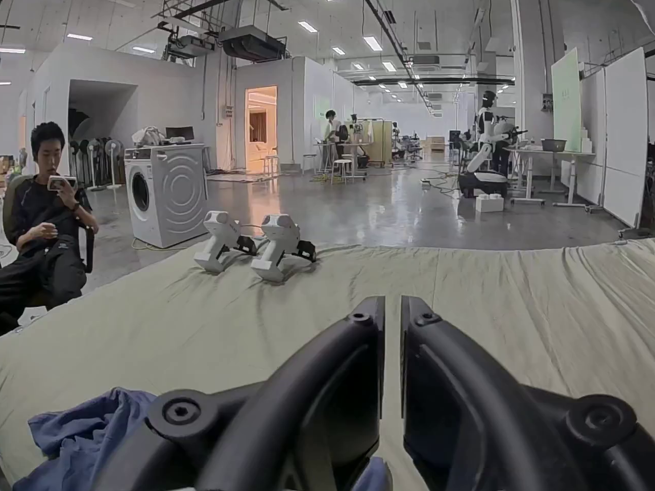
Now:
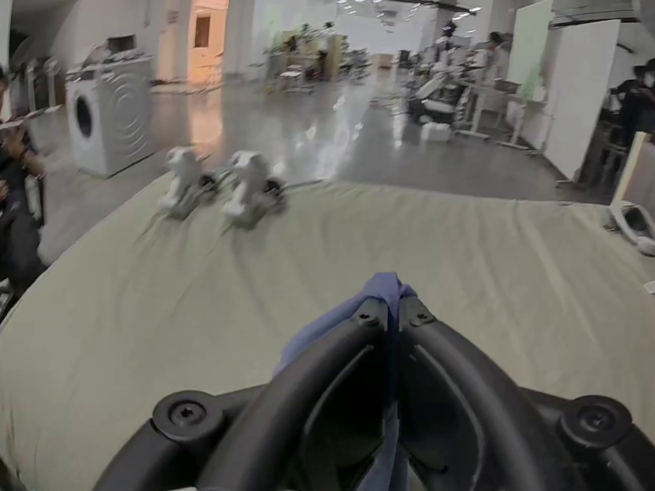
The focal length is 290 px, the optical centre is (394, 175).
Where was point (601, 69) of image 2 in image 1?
[638, 104]
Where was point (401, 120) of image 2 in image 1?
[456, 197]
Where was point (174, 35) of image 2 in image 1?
[231, 128]
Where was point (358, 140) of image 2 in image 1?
[412, 219]
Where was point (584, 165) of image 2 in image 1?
[644, 208]
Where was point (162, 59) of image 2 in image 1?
[220, 150]
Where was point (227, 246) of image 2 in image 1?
[252, 296]
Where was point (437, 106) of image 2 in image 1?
[489, 177]
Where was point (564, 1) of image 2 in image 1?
[594, 50]
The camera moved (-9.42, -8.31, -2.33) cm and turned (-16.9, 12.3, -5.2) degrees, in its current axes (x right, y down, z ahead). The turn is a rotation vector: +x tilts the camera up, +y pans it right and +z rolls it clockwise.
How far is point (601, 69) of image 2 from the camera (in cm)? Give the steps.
In image 1: (638, 104)
Lens distortion: too large to triangulate
Depth ≈ 228.9 cm
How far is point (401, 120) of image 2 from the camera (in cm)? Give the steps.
In image 1: (456, 197)
Lens distortion: small
With the camera's turn undone = (456, 197) rotated by (16.9, -12.3, 5.2) degrees = (395, 113)
Parallax in y = 113 - 120 = -7 px, too small to triangulate
Depth ≈ 424.1 cm
